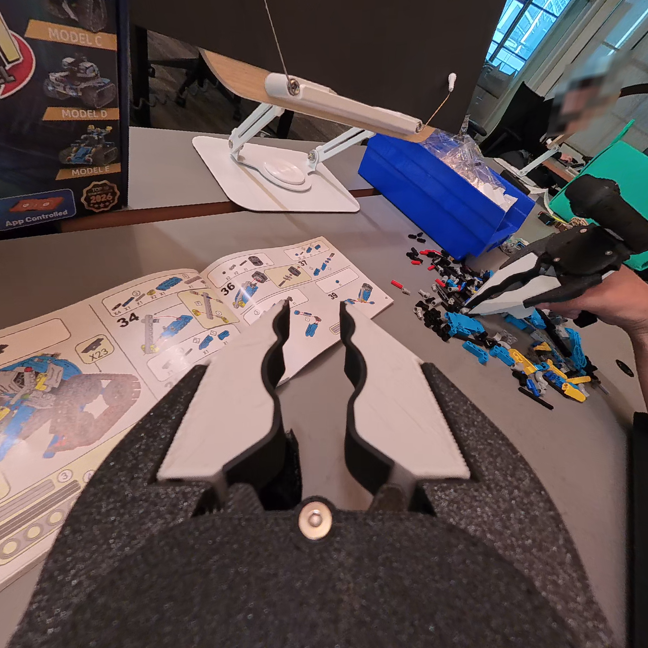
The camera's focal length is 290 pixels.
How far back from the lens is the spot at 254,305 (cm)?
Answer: 25.3
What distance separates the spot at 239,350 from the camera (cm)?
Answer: 9.8
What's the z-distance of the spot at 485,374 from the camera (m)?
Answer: 0.344
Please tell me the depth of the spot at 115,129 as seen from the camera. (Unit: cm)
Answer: 22.0
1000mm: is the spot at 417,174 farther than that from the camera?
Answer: no
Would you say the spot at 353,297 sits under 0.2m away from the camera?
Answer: no
